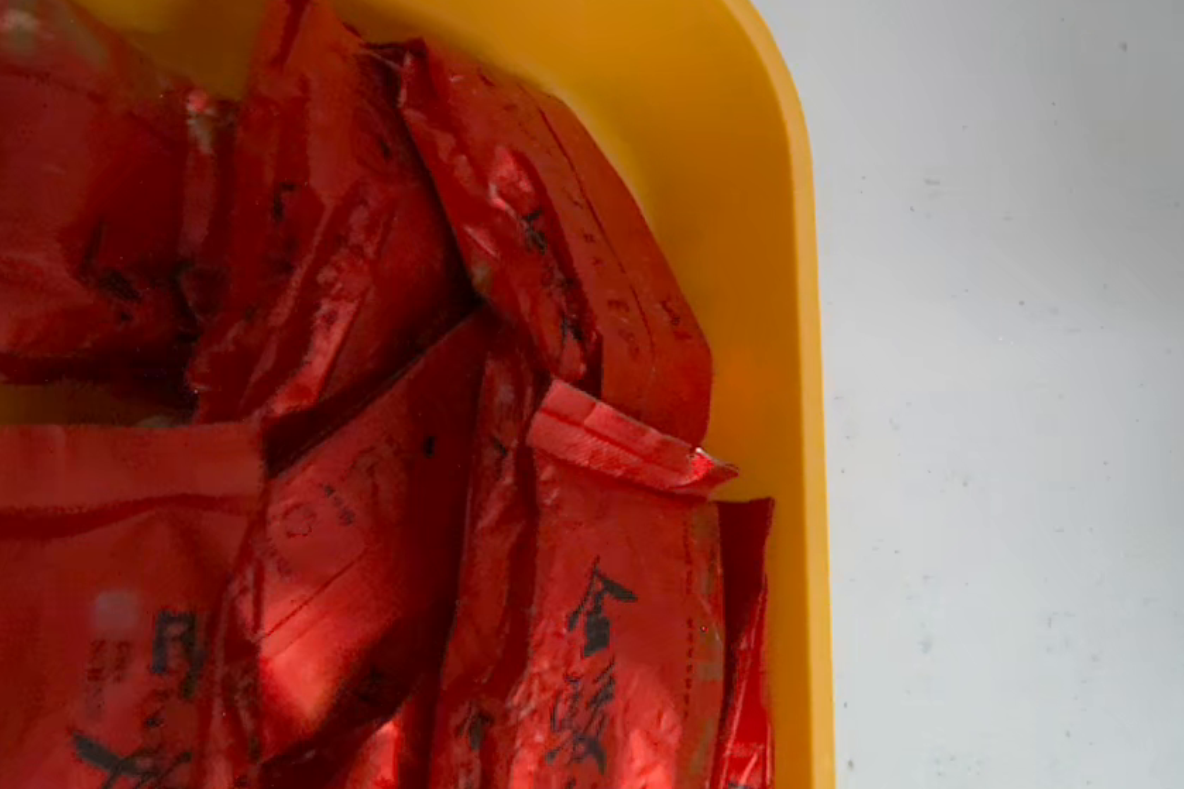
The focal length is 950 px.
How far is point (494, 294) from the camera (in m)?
0.190
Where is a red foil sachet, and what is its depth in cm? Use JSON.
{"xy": [19, 280], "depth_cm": 14.5}
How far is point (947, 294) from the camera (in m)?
0.304
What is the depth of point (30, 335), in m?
0.147
